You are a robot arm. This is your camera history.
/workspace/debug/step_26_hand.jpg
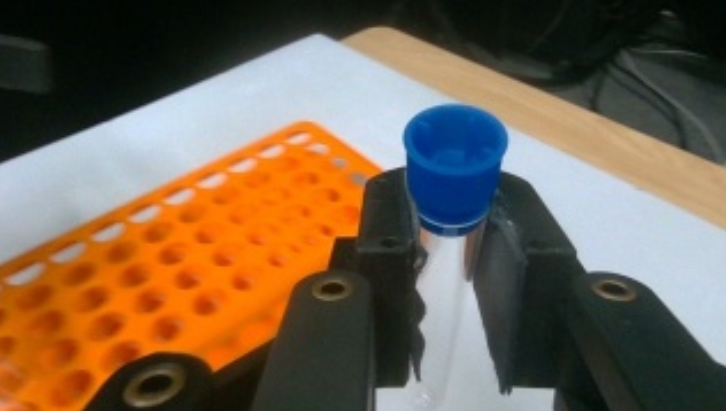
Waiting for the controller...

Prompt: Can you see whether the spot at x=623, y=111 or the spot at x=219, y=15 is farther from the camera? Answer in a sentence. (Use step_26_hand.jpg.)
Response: Of the spot at x=623, y=111 and the spot at x=219, y=15, the one farther from the camera is the spot at x=623, y=111.

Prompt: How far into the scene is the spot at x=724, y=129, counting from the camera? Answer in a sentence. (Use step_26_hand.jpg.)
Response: From the lens, the spot at x=724, y=129 is about 139 cm away.

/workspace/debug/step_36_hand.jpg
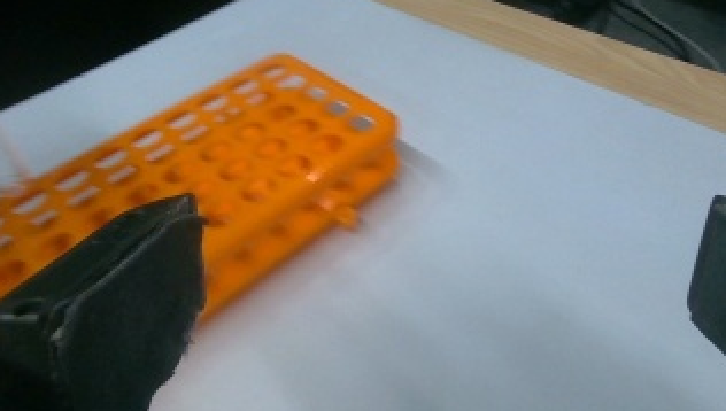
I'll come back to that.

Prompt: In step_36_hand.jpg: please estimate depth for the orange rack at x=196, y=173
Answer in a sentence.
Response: The estimated depth of the orange rack at x=196, y=173 from the camera is 27 cm.

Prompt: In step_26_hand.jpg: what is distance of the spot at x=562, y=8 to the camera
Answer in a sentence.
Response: The z-distance from the camera to the spot at x=562, y=8 is 138 cm.

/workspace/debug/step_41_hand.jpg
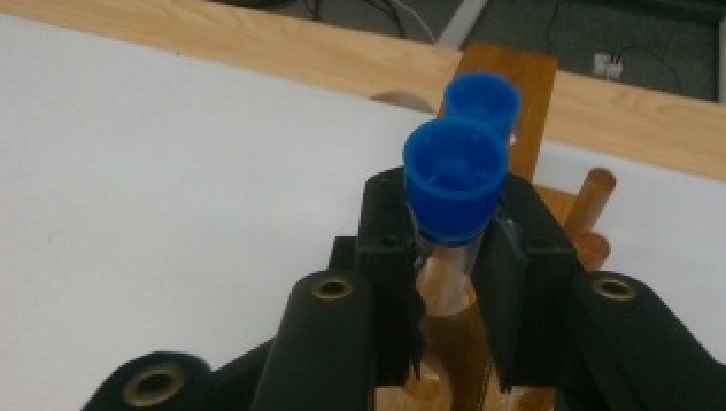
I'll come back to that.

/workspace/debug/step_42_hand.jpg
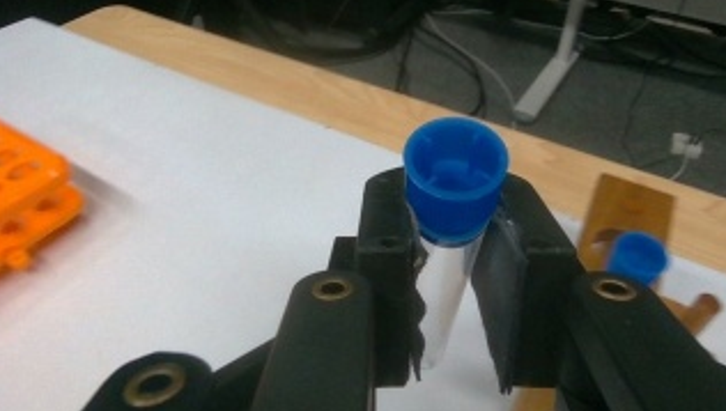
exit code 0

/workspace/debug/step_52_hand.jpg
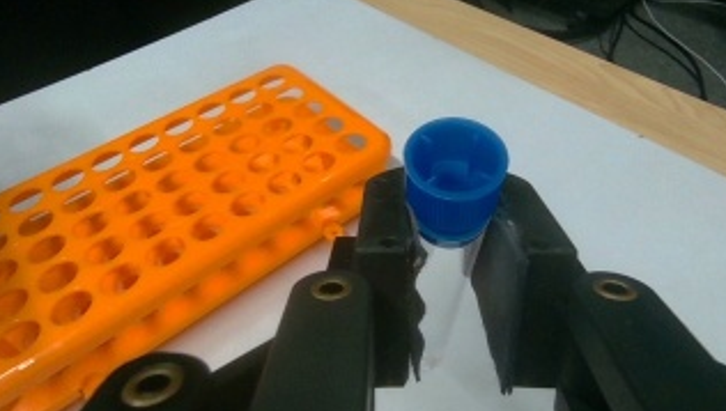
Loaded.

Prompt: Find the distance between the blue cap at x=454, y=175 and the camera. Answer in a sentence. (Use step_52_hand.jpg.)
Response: From the lens, the blue cap at x=454, y=175 is about 8 cm away.

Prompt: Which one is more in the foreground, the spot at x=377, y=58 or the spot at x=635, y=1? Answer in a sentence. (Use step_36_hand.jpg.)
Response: Of the spot at x=377, y=58 and the spot at x=635, y=1, the lower depth value goes to the spot at x=377, y=58.

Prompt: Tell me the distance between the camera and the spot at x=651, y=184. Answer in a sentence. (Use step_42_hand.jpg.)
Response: The range from the camera to the spot at x=651, y=184 is 37 cm.

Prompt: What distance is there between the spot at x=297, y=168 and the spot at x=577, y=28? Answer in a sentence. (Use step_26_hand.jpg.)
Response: The spot at x=577, y=28 lies at a distance from the spot at x=297, y=168 of about 141 cm.

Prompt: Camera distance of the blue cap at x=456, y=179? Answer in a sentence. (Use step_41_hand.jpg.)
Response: Looking through the camera, the blue cap at x=456, y=179 is about 7 cm away.

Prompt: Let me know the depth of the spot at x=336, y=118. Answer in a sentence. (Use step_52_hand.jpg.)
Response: Measured from the camera, the spot at x=336, y=118 is 30 cm away.

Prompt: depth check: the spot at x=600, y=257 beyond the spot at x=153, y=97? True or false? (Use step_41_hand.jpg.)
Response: false

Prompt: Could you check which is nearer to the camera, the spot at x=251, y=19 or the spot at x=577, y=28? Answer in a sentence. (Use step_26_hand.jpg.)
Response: Of the spot at x=251, y=19 and the spot at x=577, y=28, the shallower in depth is the spot at x=251, y=19.

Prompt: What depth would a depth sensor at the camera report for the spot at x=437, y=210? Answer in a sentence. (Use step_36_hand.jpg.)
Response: The picture puts the spot at x=437, y=210 at a depth of 29 cm.

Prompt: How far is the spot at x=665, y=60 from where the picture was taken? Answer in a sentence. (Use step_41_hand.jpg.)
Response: The picture puts the spot at x=665, y=60 at a depth of 135 cm.

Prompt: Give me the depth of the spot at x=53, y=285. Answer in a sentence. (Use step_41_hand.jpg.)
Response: The distance between the lens and the spot at x=53, y=285 is 23 cm.

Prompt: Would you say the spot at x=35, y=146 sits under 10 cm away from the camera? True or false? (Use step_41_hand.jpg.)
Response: false

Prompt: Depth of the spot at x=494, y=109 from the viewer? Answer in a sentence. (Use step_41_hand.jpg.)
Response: The depth of the spot at x=494, y=109 is 9 cm.

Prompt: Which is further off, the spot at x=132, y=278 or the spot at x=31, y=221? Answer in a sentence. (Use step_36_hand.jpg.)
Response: Seen from the camera, of the spot at x=132, y=278 and the spot at x=31, y=221 the further one is the spot at x=31, y=221.

